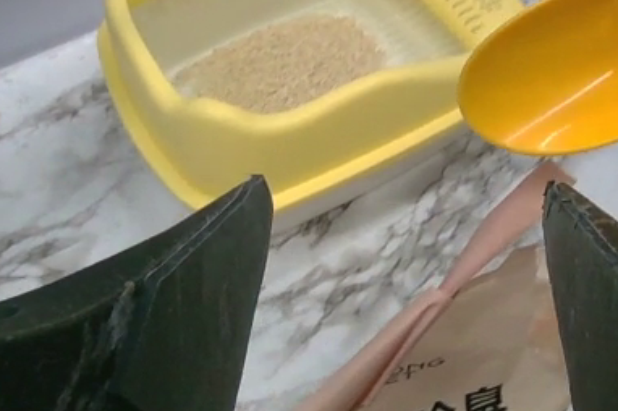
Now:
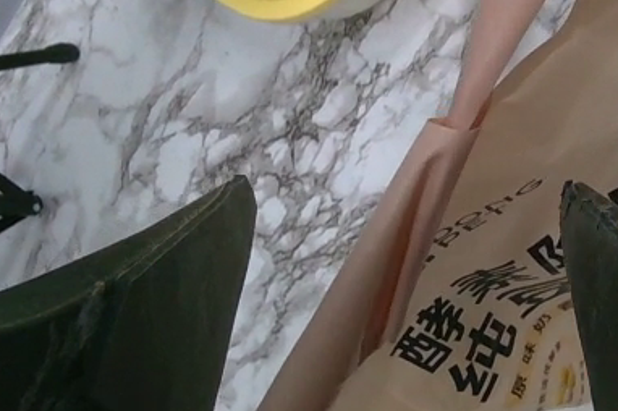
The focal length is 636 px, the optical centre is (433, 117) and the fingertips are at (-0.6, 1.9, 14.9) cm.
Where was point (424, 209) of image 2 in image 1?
[407, 343]
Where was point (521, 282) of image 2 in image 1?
out of view
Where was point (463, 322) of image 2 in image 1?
out of view
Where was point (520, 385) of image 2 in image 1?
out of view
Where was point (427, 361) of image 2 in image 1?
out of view
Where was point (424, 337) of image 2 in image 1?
out of view
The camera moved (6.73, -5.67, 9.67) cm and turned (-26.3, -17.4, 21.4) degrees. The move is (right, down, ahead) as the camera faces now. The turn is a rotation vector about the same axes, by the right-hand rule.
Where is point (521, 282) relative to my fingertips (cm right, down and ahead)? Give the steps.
Same point in image 1: out of view, so can't triangulate
Depth ≈ 19.6 cm
Right of the camera = (x − centre x) × depth ÷ focal length = (521 − 433) × 19.6 ÷ 636 = 2.7 cm
Down from the camera = (y − centre y) × depth ÷ focal length = (282 − 117) × 19.6 ÷ 636 = 5.1 cm
Offset = (right, down, depth) − fingertips = (2.7, 5.1, 19.6) − (-0.6, 1.9, 14.9) = (3.3, 3.2, 4.7) cm
Is that point where the fingertips would close? no
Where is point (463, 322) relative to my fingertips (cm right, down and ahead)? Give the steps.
Same point in image 1: out of view, so can't triangulate
Depth ≈ 19.5 cm
Right of the camera = (x − centre x) × depth ÷ focal length = (463 − 433) × 19.5 ÷ 636 = 0.9 cm
Down from the camera = (y − centre y) × depth ÷ focal length = (322 − 117) × 19.5 ÷ 636 = 6.3 cm
Offset = (right, down, depth) − fingertips = (0.9, 6.3, 19.5) − (-0.6, 1.9, 14.9) = (1.5, 4.4, 4.6) cm
Is that point where the fingertips would close? no
